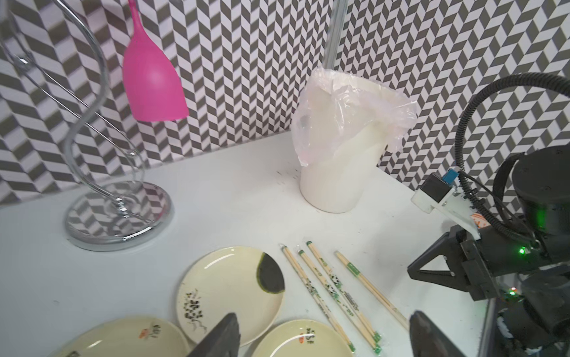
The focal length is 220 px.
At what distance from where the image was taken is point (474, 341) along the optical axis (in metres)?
0.320

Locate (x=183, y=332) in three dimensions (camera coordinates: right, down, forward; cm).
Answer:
(-13.6, 19.6, 31.0)

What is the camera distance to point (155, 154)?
0.569 metres

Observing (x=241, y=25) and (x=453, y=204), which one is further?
(x=241, y=25)

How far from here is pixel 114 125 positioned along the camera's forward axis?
49.3 cm

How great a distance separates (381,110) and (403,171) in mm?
439

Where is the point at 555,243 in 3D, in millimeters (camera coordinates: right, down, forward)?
(269, 59, 183)

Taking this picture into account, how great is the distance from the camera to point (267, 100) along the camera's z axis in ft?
2.289

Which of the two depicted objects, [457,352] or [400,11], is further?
[400,11]

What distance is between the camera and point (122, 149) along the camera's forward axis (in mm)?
518

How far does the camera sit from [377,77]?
0.672m

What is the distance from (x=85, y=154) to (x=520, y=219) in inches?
27.21

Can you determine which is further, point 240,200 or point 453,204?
point 240,200

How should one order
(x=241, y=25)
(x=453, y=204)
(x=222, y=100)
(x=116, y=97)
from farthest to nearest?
(x=222, y=100) > (x=241, y=25) > (x=116, y=97) > (x=453, y=204)

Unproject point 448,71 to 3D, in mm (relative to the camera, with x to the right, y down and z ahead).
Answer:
(416, -257, 532)

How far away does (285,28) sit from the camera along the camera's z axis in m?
0.622

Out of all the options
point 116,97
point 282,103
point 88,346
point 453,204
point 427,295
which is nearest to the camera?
point 453,204

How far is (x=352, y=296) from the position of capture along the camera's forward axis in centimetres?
36.5

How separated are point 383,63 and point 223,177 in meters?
0.550

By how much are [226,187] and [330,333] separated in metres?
0.358

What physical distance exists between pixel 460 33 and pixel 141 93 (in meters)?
0.673

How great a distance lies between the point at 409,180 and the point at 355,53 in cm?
42.1

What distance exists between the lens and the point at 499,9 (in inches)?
17.19
